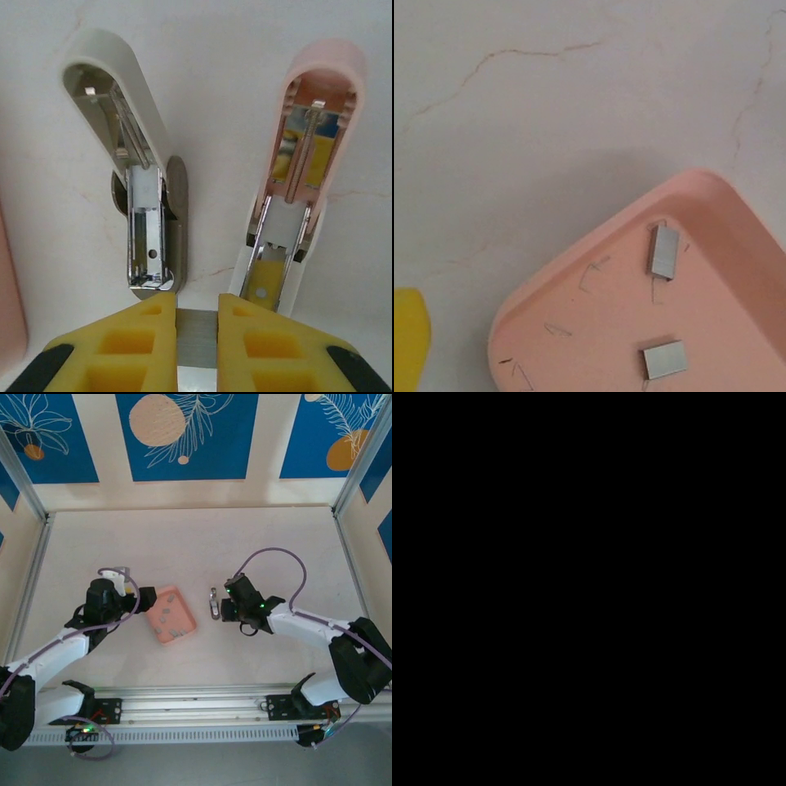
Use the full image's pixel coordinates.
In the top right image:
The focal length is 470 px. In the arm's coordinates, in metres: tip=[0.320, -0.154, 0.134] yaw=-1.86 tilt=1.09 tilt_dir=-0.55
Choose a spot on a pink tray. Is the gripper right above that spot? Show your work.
Pink tray: pixel (779, 293)
Spot straight below the gripper: (513, 376)
Offset right in the image ≈ 0.117 m
Offset up in the image ≈ 0.039 m
Image right, in the arm's axes = (cos(yaw), sin(yaw)) = (cos(-1.86), sin(-1.86)) = (-0.285, -0.958)
Image up, in the arm's axes = (-sin(yaw), cos(yaw)) = (0.958, -0.285)
Move = offset right · image right + offset up · image up = 0.117 · (-0.285, -0.958) + 0.039 · (0.958, -0.285) = (0.004, -0.123) m
Goal = tip + move = (0.320, -0.154) + (0.004, -0.123) = (0.324, -0.277) m
Distance to move = √(0.004² + (-0.123)²) = 0.123 m
Lined up (within 0.02 m)? 0.123 ≥ 0.02, so no
